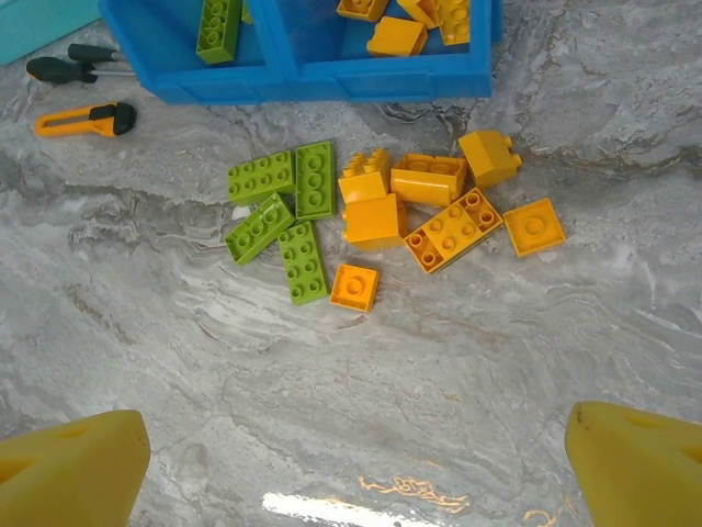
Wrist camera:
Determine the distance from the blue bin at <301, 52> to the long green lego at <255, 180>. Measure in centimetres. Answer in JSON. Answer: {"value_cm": 10.9}
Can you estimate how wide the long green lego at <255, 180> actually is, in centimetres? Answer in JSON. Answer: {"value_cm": 3.5}
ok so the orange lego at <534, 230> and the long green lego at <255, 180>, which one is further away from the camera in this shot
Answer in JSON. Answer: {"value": "long green lego"}
